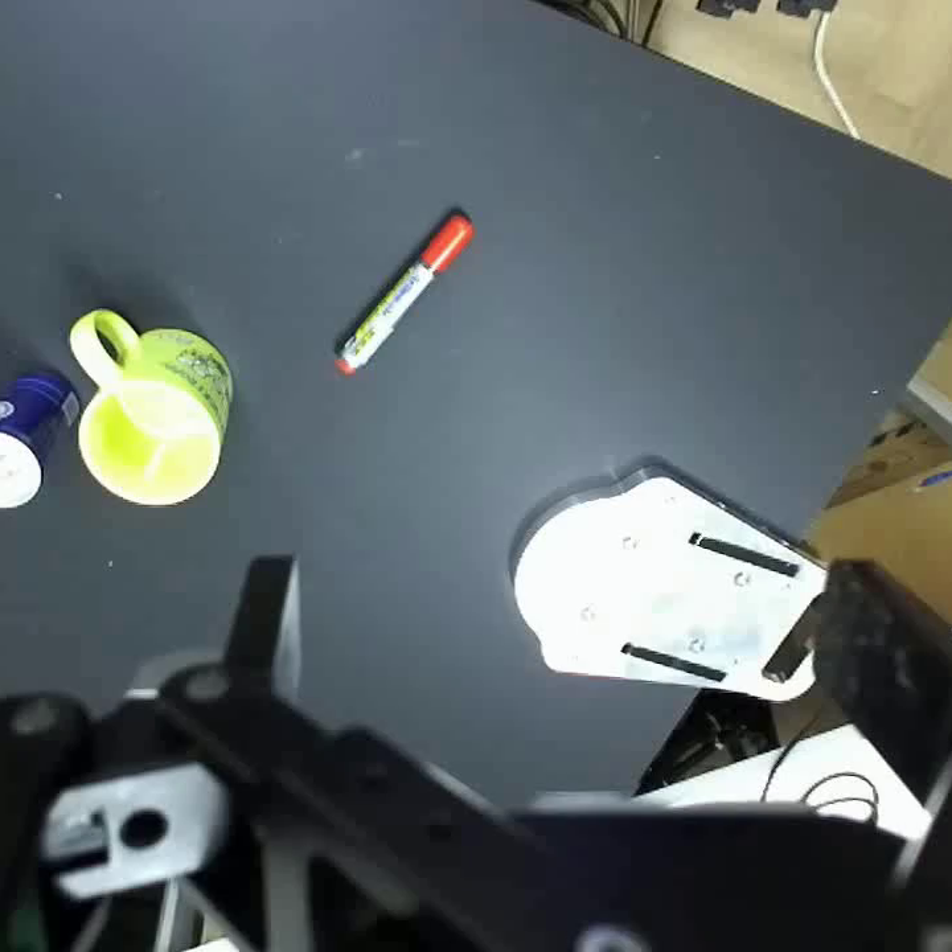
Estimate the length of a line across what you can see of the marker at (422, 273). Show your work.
Physical size ≈ 13.2 cm
Endpoints: (341, 370), (467, 220)
Size in the image = √((467 - 341)² + (370 - 220)²) = 196 px
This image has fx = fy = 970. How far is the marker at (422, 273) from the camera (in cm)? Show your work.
Depth = focal length × physical size / size in the image = 970 × 13.2 / 196 = 65.3 cm
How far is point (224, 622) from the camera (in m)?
0.791
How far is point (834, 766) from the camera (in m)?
0.911
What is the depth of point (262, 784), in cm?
9.4
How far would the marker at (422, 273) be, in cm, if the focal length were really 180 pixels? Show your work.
Depth = focal length × physical size / size in the image = 180 × 13.2 / 196 = 12.1 cm
